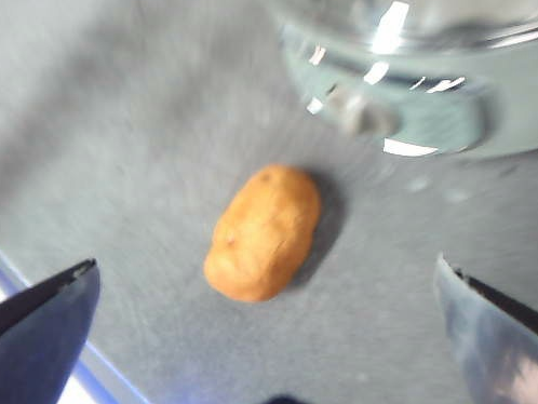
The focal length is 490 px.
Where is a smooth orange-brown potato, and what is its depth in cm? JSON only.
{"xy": [263, 233], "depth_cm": 29.0}
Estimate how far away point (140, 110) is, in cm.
42.4
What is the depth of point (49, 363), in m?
0.10
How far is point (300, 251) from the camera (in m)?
0.30
